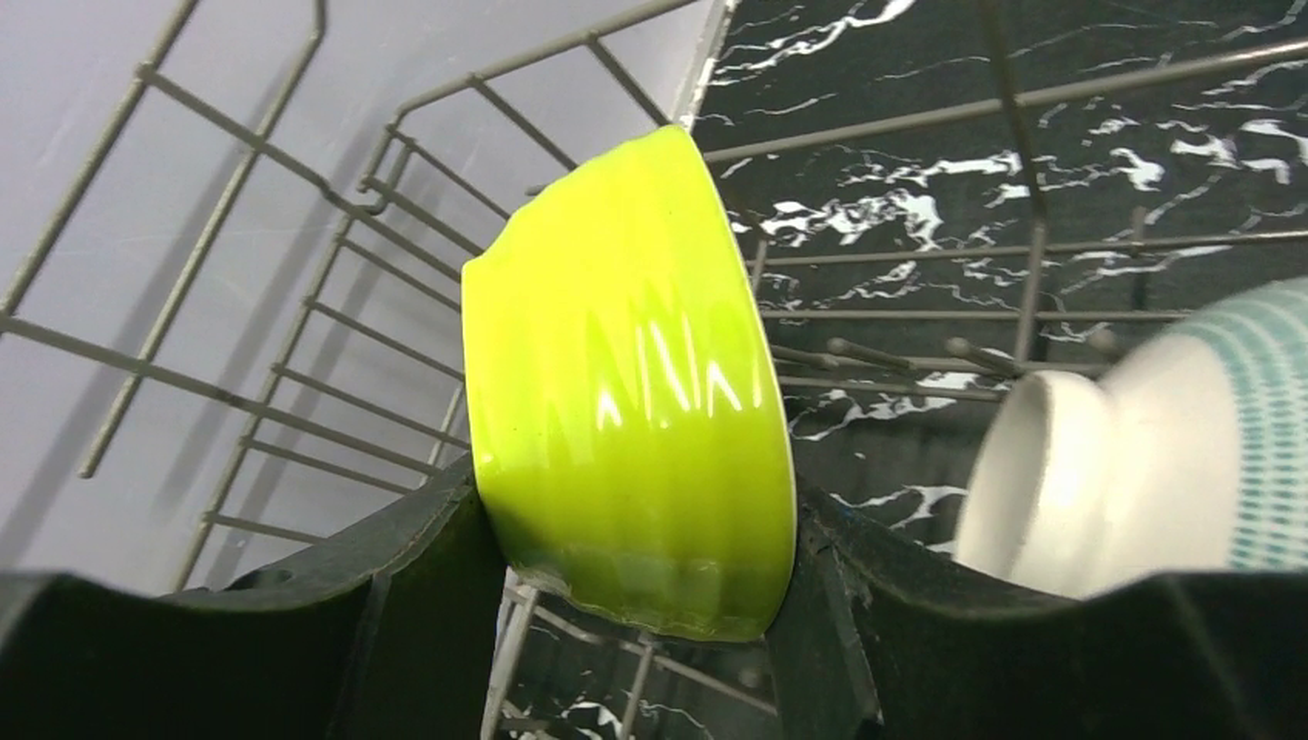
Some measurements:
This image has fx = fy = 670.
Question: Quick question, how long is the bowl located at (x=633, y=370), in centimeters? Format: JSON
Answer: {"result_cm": 8.1}

